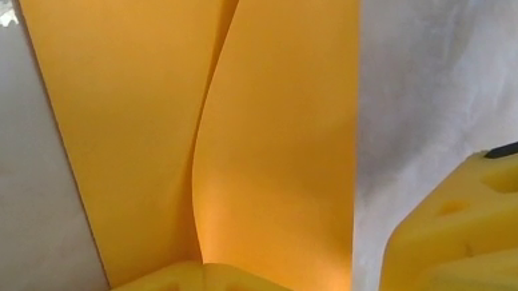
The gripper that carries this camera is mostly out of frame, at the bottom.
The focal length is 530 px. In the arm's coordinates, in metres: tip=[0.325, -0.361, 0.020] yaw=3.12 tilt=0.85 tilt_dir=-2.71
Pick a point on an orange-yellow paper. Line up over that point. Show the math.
Orange-yellow paper: pixel (239, 180)
Spot straight below the gripper: (192, 284)
Error right in the image: about 0.012 m
Error up in the image: about 0.017 m
Image right, in the arm's axes = (cos(yaw), sin(yaw)) = (cos(3.12), sin(3.12)) = (-1.000, 0.022)
Image up, in the arm's axes = (-sin(yaw), cos(yaw)) = (-0.022, -1.000)
Move = error right * image right + error up * image up = 0.012 * (-1.000, 0.022) + 0.017 * (-0.022, -1.000) = (-0.012, -0.017) m
Goal = tip + move = (0.325, -0.361) + (-0.012, -0.017) = (0.313, -0.378) m
Length of the move = sqrt((-0.012)^2 + (-0.017)^2) = 0.021 m
Lined up before moving (within 0.02 m)? 0.021 >= 0.02, so no
